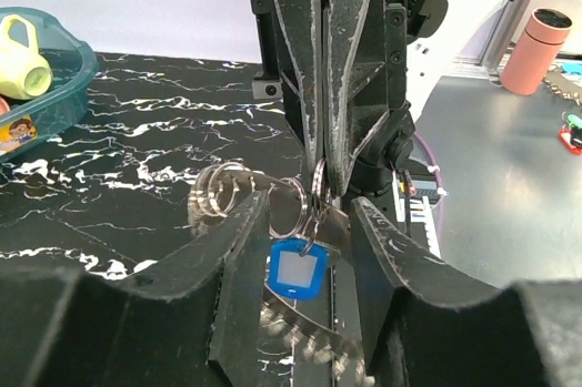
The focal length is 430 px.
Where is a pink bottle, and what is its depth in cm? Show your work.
Pixel: (538, 51)
Edges: (515, 93), (556, 12)
Size in pixels = sqrt((556 - 515)^2 + (93 - 12)^2) = 91 px
Physical size: about 14.3 cm
Distance = focal length * physical size / size in pixels = 430 * 14.3 / 91 = 67.6 cm
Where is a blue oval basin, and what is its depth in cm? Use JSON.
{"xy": [59, 97], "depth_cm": 54.0}
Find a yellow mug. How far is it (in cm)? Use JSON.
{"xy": [1, 58], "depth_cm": 58.7}
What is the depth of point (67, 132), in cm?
60.1
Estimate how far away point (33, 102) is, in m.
0.521
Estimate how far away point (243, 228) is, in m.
0.108
